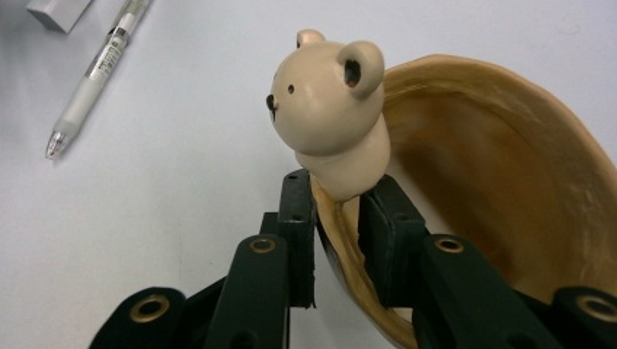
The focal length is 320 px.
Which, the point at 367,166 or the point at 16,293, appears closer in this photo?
the point at 367,166

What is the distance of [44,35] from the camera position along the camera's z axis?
0.751ft

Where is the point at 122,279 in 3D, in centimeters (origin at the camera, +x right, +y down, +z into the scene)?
(-9.1, 5.2, 15.5)

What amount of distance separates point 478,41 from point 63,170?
0.26 m

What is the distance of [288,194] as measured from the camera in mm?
84

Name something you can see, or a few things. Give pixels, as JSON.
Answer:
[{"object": "tan dish", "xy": [501, 175]}]

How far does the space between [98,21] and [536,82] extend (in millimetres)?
293

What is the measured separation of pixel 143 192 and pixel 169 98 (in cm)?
6.2

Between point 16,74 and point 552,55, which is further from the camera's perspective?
point 16,74

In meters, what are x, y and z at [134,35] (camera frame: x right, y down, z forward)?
(-0.122, -0.097, 0.220)

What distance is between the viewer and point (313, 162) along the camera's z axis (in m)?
0.06

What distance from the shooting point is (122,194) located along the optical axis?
0.568ft

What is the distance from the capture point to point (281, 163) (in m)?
0.17

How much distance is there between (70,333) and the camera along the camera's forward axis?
0.483 ft

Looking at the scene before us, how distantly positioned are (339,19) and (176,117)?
0.400 ft

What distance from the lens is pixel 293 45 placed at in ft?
0.67

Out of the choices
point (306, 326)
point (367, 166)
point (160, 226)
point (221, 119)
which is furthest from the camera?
point (221, 119)

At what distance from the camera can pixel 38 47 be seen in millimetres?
225
